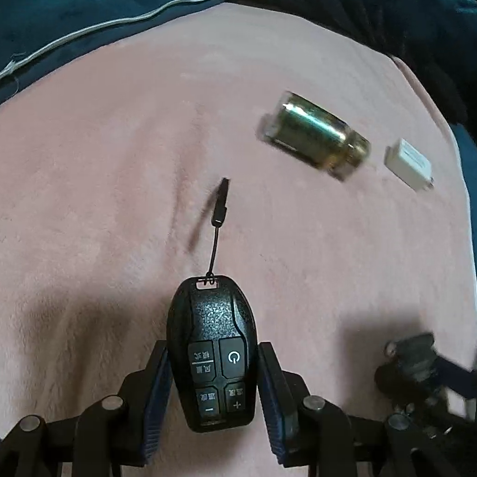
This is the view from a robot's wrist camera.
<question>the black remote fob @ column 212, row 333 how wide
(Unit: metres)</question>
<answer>0.034 metres.</answer>
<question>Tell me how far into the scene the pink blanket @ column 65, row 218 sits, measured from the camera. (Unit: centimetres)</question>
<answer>16.2 centimetres.</answer>
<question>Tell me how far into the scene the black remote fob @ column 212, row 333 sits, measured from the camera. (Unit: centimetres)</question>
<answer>10.6 centimetres.</answer>
